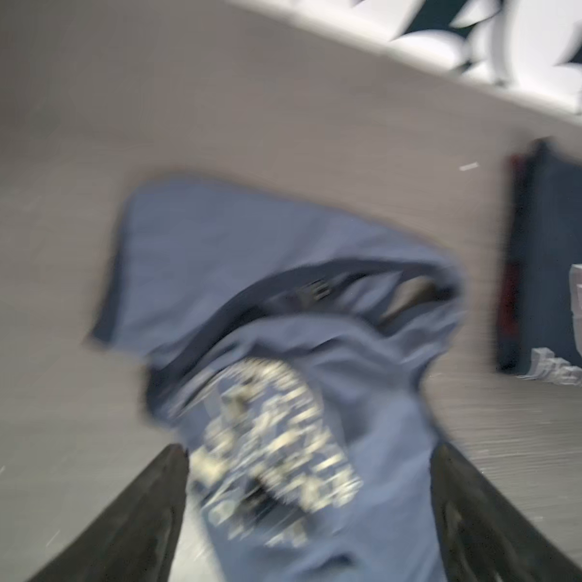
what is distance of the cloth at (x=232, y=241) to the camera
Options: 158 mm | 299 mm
299 mm

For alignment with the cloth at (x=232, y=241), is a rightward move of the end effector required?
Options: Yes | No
No

